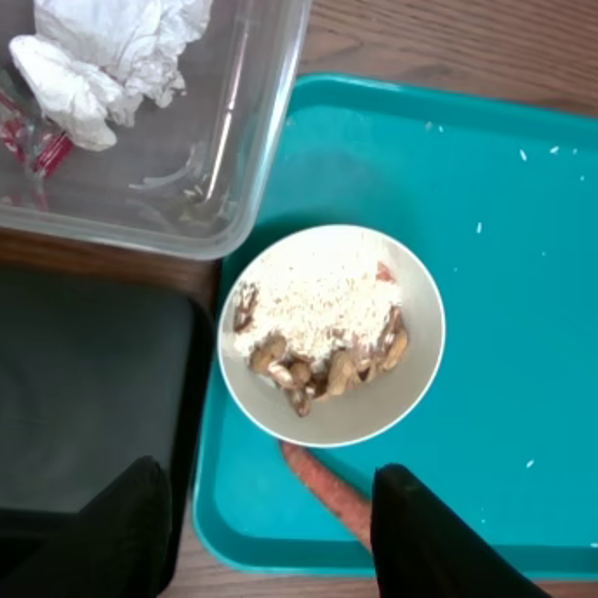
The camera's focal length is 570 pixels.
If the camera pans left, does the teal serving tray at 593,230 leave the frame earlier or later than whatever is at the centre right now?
earlier
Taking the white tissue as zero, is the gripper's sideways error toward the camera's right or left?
right
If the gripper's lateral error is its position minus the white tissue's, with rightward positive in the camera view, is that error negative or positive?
positive
